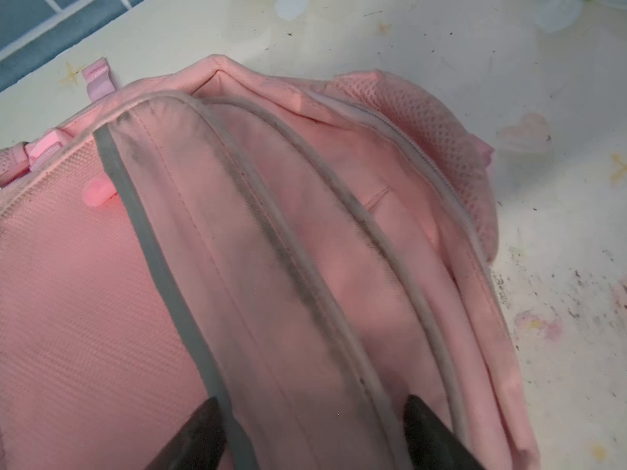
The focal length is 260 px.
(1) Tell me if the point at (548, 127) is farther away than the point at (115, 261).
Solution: yes
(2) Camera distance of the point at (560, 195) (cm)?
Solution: The z-distance from the camera to the point at (560, 195) is 18.6 cm.
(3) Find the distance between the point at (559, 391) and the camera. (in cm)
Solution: The z-distance from the camera to the point at (559, 391) is 15.6 cm.
